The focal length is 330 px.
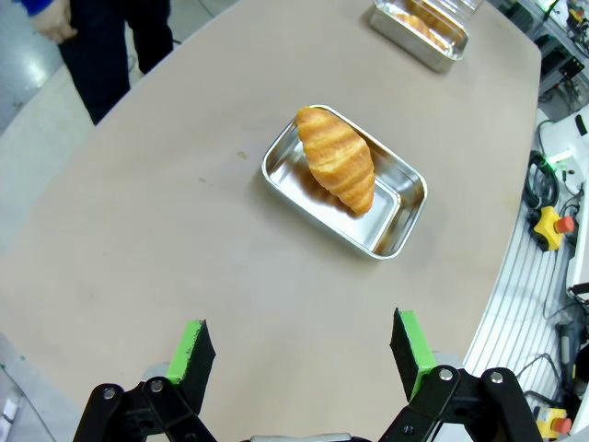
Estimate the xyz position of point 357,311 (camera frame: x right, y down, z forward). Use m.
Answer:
(0.076, 0.104, 0.393)

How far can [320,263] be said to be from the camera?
0.398 metres

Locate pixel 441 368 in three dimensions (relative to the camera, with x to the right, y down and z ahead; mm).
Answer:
(48, 46, 95)

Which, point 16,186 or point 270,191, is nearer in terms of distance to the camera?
point 270,191

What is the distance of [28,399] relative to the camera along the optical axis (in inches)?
36.26

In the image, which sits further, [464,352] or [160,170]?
[464,352]

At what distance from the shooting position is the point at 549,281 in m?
0.640

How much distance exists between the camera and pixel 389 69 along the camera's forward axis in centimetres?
49.9

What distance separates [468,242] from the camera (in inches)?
17.77

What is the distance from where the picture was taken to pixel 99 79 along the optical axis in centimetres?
66.5

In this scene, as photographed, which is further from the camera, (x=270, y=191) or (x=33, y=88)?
(x=33, y=88)

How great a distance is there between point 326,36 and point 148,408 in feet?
1.819

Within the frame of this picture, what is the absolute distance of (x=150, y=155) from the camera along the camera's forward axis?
1.262 feet

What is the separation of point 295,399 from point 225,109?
374mm

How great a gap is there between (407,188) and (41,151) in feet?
5.076

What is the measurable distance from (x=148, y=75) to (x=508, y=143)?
621 mm

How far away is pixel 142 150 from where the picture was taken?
38.4cm
